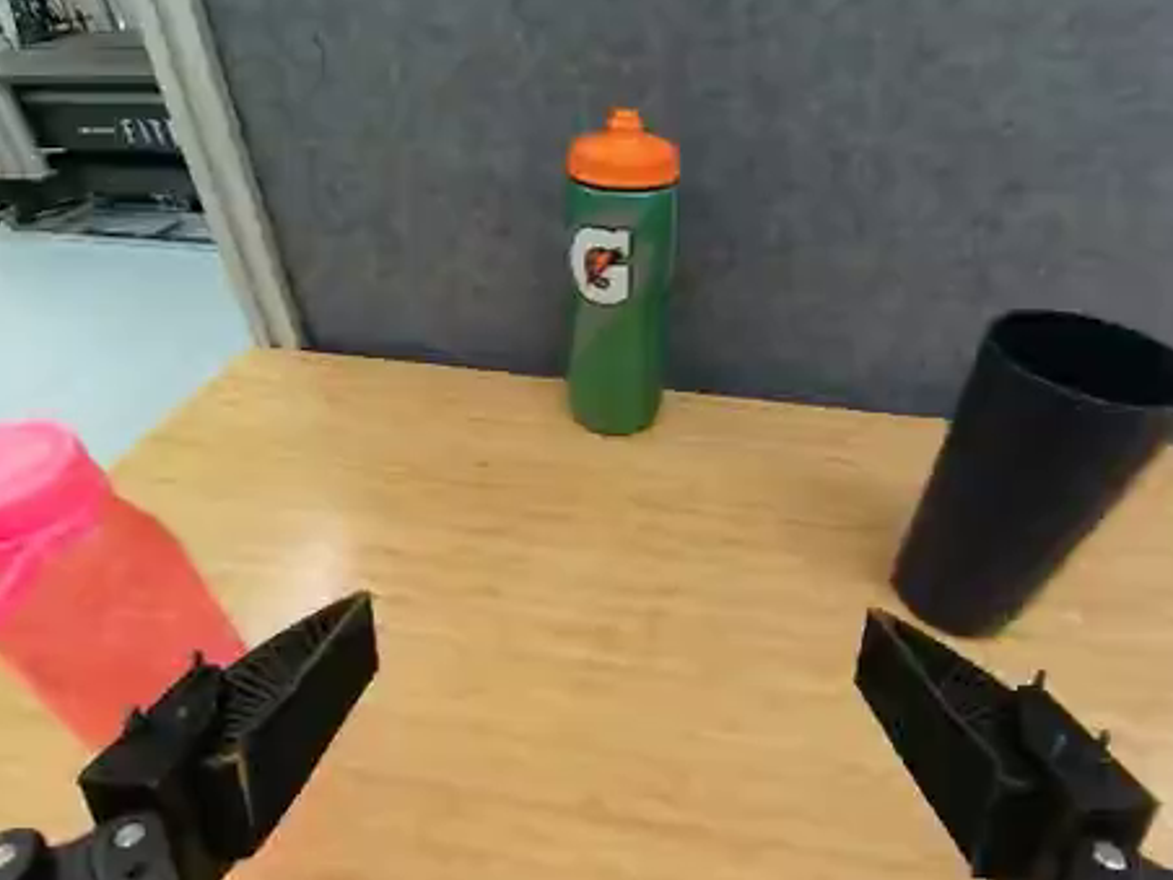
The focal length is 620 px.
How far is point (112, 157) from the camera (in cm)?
253.1
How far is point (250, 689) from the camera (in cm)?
13.3
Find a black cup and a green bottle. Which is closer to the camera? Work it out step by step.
Black cup: at (1034, 471), depth ≈ 27.7 cm
Green bottle: at (621, 299), depth ≈ 41.6 cm
Comparison: 27.7 < 41.6
Closer: black cup
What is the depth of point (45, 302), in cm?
215.9
